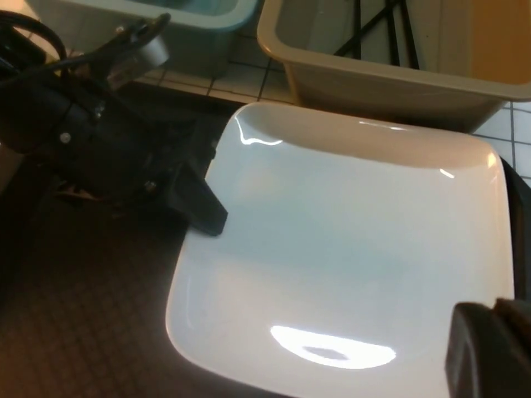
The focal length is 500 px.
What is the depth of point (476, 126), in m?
0.44
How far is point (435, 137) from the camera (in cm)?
42.6
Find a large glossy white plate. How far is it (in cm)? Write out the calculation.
Location: (365, 239)
Edges: (188, 234), (512, 287)
Span in pixels = √((512 - 188)² + (287 - 234)²) = 328 px
True span ≈ 24.2 cm
Distance from the camera = focal length × true span / span in pixels = 500 × 24.2 / 328 = 36.9 cm
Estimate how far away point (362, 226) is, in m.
0.40
